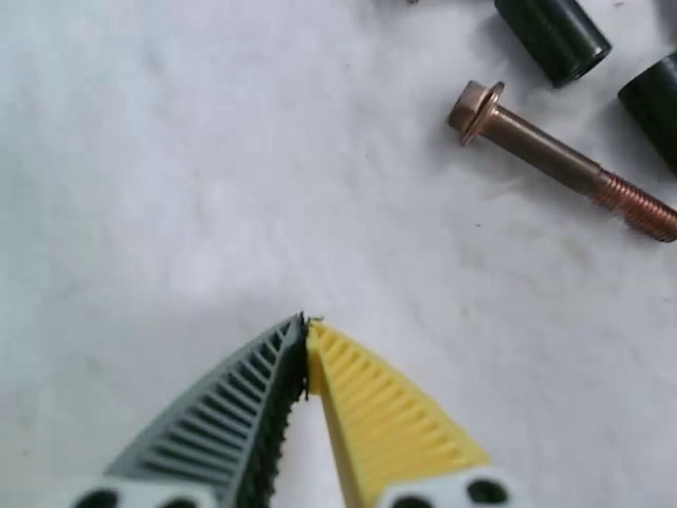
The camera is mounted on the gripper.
Along the viewing direction, how far away is the spot at [509, 48]?
149 mm
Depth estimate for the spot at [42, 286], please.
143 mm
Can you tell if the spot at [205, 205] is more than 320 mm away from the camera?
no
Depth reading at the spot at [256, 52]?
153 mm
